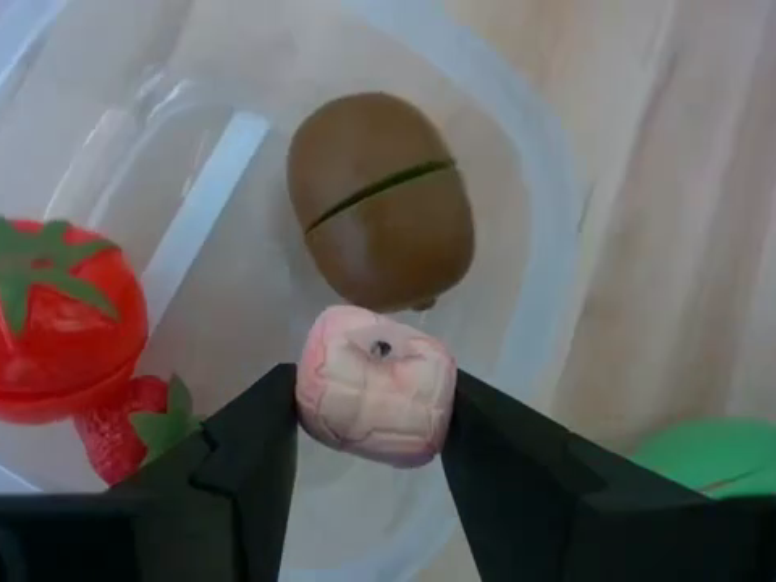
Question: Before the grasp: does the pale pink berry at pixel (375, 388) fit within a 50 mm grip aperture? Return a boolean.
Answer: True

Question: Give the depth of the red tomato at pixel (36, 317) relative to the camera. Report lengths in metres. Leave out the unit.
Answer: 0.137

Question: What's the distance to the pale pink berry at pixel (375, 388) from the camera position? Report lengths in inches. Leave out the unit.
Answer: 3.5

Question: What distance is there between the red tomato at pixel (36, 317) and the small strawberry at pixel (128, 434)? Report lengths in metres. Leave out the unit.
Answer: 0.044

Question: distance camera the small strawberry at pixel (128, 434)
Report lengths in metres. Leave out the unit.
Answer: 0.157

